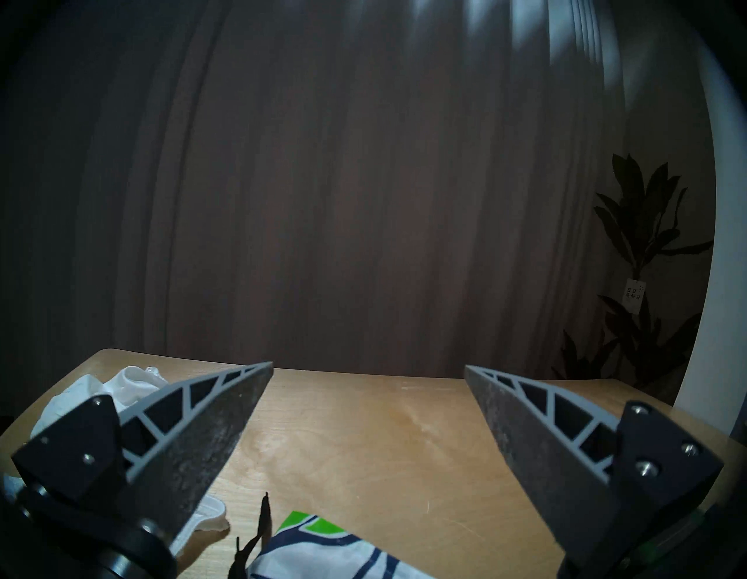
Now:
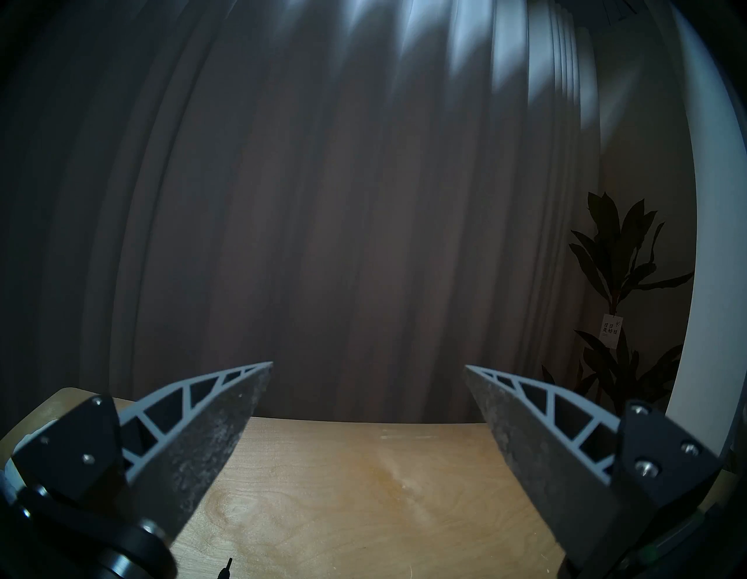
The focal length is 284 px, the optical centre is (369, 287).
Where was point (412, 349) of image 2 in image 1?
[433, 313]
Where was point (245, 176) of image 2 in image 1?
[265, 146]
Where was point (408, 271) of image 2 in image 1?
[429, 235]
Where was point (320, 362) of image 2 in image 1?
[344, 326]
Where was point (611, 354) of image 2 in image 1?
[633, 319]
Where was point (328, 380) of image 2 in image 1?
[352, 343]
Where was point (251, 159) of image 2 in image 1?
[270, 128]
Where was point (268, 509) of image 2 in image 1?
[299, 444]
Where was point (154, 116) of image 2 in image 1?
[172, 92]
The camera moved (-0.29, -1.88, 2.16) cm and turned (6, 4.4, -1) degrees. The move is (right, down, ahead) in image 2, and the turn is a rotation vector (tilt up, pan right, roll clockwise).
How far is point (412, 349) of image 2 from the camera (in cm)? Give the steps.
Match in image 1: (433, 313)
Lens distortion: small
Corrected for the turn = (433, 313) rotated by (-6, -4.4, 1) degrees = (410, 344)
Parallax in y = 344 - 349 = -5 px, too small to triangulate
Depth by eye ≈ 108.0 cm
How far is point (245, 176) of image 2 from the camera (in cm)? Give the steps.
Match in image 1: (265, 146)
Lens distortion: small
Corrected for the turn = (265, 146) rotated by (-6, -4.4, 1) degrees = (247, 176)
Parallax in x = 247 - 245 = 2 px, too small to triangulate
Depth by eye ≈ 86.8 cm
